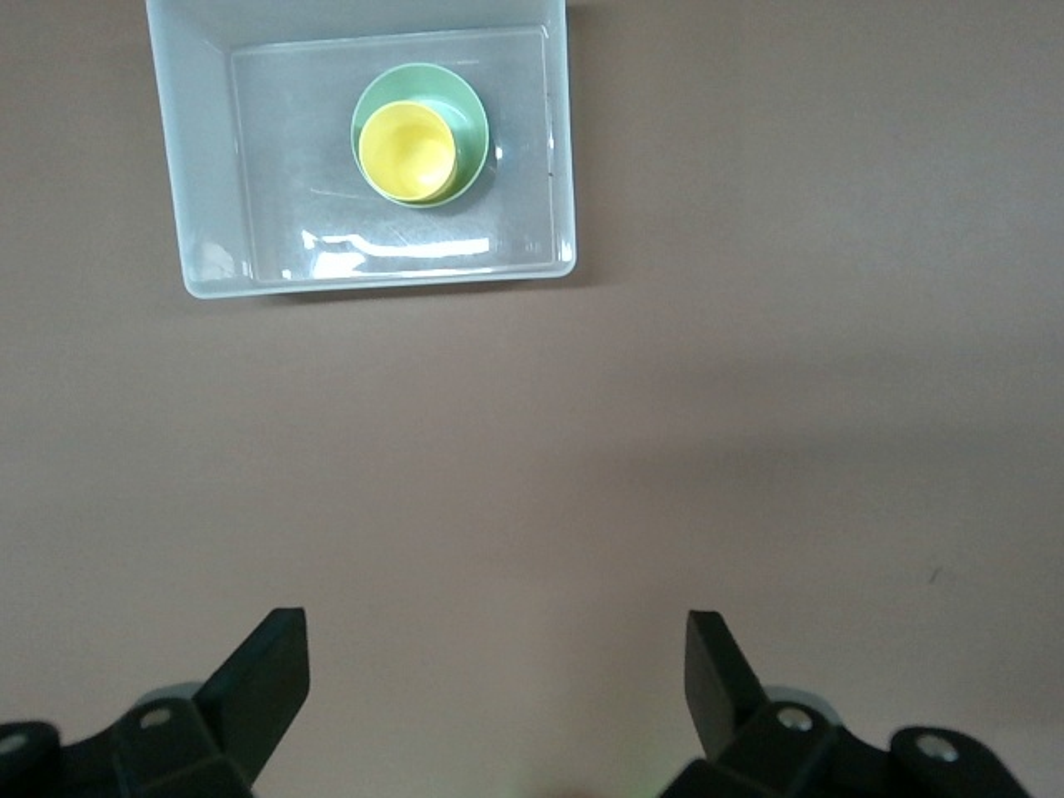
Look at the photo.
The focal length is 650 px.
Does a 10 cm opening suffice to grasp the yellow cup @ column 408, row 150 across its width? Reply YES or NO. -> YES
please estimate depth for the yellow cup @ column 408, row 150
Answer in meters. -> ~0.544 m
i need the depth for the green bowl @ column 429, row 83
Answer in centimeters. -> ~56.8 cm
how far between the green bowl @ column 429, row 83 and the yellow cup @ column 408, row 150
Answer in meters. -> ~0.075 m
